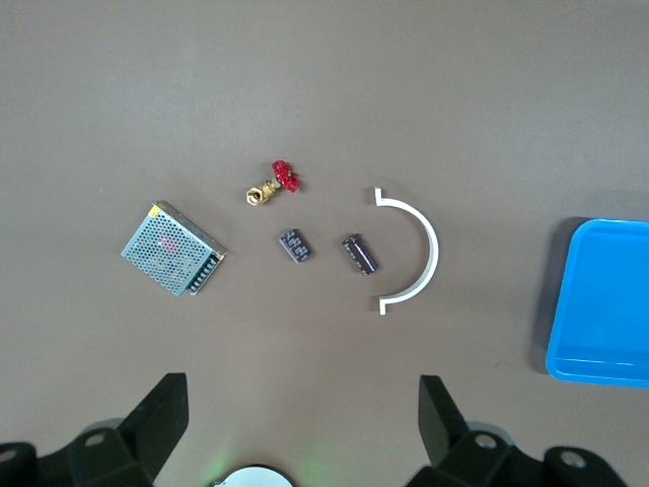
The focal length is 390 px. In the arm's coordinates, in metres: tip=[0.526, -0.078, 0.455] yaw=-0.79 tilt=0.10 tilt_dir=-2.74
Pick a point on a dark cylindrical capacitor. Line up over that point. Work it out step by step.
Dark cylindrical capacitor: at (359, 254)
Where the gripper would land: (331, 234)
Offset right in the image: about 0.043 m
Offset up in the image: about -0.027 m
Image right, in the arm's axes = (cos(yaw), sin(yaw)) = (cos(-0.79), sin(-0.79)) = (0.704, -0.710)
Image up, in the arm's axes = (-sin(yaw), cos(yaw)) = (0.710, 0.704)
Move = offset right * image right + offset up * image up = 0.043 * (0.704, -0.710) + (-0.027) * (0.710, 0.704) = (0.011, -0.050) m
Target = tip + move = (0.526, -0.078) + (0.011, -0.050) = (0.537, -0.128) m
Length of the move = sqrt(0.011^2 + (-0.050)^2) = 0.051 m
Lined up before moving (within 0.02 m)? 0.051 >= 0.02, so no
